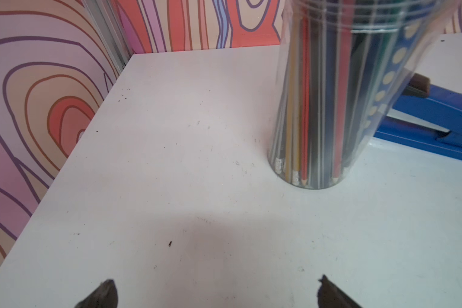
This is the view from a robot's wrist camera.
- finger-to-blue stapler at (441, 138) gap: 0.262 meters.
